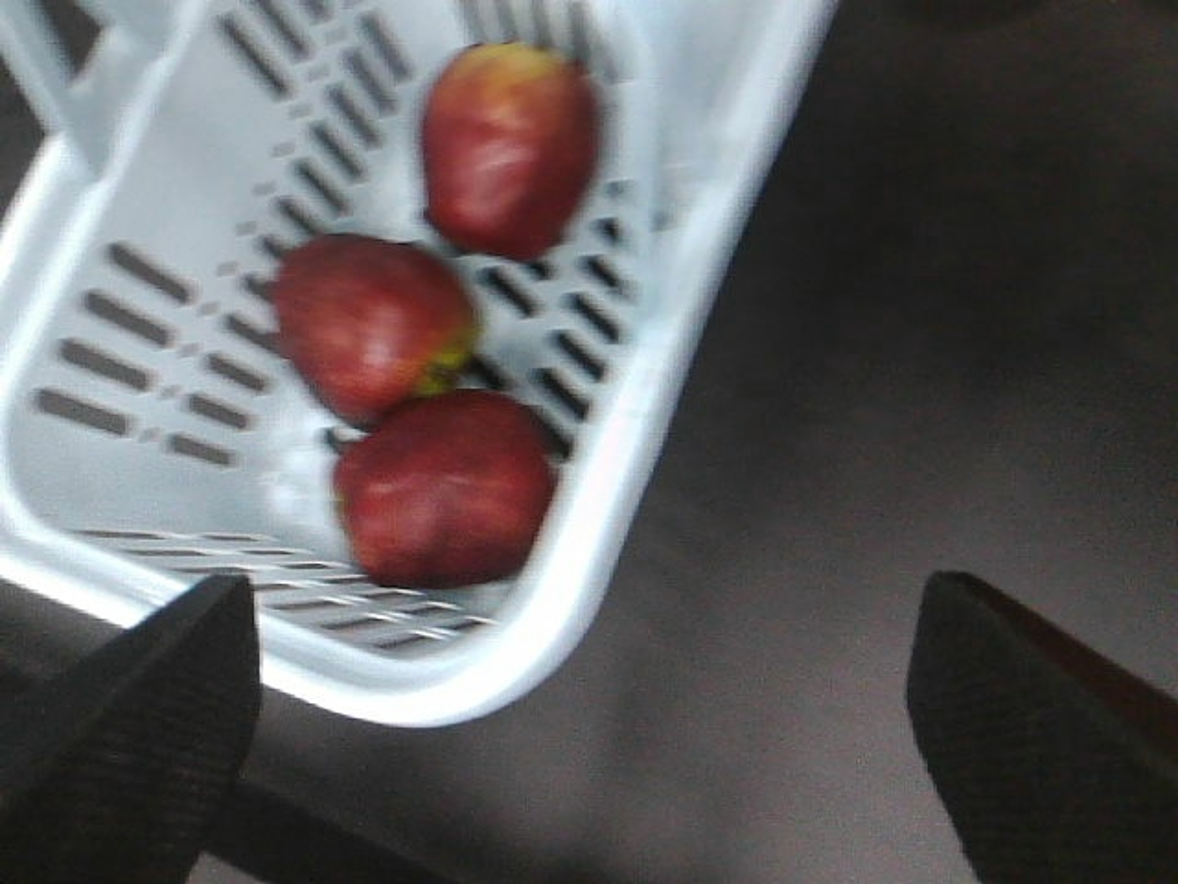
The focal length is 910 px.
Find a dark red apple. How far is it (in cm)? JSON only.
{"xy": [444, 492], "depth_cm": 30.7}
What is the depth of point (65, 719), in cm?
8.1
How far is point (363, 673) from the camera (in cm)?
24.0
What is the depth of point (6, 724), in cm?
8.0
